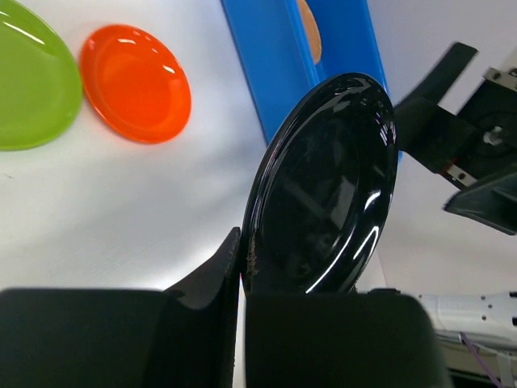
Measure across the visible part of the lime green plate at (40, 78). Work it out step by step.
Real size ~ 13.1 cm
Edge pixels: (41, 20), (41, 144)
Size in pixels = 144 - 20 = 124 px
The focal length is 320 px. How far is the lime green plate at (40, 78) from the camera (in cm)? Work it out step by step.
Depth = focal length * real size / size in pixels = 320 * 13.1 / 124 = 33.8 cm
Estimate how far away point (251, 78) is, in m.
0.565
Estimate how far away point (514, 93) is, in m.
0.256
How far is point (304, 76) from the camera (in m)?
0.486
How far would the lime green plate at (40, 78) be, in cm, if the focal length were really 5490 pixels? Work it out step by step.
Depth = focal length * real size / size in pixels = 5490 * 13.1 / 124 = 580.0 cm
